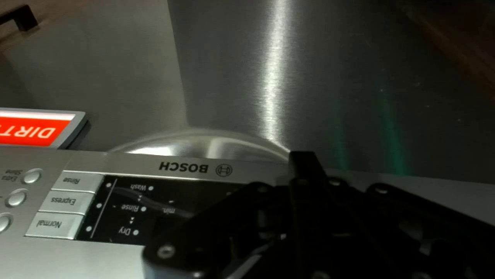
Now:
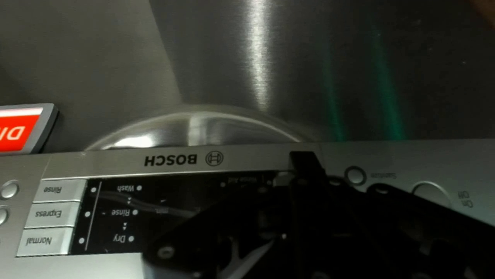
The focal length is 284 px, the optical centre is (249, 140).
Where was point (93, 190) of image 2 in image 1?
[108, 185]
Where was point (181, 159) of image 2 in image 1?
[193, 168]
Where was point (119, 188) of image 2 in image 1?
[132, 186]
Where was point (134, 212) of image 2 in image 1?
[143, 209]
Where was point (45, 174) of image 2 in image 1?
[67, 166]
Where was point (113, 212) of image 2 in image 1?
[123, 206]
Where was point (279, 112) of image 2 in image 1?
[288, 142]
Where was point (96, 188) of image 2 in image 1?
[111, 184]
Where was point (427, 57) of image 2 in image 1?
[426, 112]
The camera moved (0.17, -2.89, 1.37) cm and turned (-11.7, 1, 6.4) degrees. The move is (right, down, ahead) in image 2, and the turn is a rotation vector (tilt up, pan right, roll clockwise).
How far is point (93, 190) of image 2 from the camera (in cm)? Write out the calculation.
Match in image 1: (108, 185)
Lens distortion: small
Without the rotation = (108, 185) rotated by (11.7, -1, -6.4) degrees = (107, 142)
Shift in y = 142 - 190 = -48 px
Pixels from centre = 142 - 140 = 2 px
Depth = (focal length * move down - pixels from centre * move ahead) / shift = (284 * (-2.89) - 2 * 1.37) / (-48) = (-820.76 - 2.74) / (-48) = -823.5 / (-48) = 17.2 cm
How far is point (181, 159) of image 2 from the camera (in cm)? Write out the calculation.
Match in image 1: (193, 168)
Lens distortion: small
Without the rotation = (193, 168) rotated by (11.7, -1, -6.4) degrees = (188, 116)
Shift in y = 116 - 159 = -43 px
Pixels from centre = 116 - 140 = -24 px
Depth = (focal length * move down - pixels from centre * move ahead) / shift = (284 * (-2.89) - (-24) * 1.37) / (-43) = (-820.76 - (-32.88)) / (-43) = -787.88 / (-43) = 18.3 cm
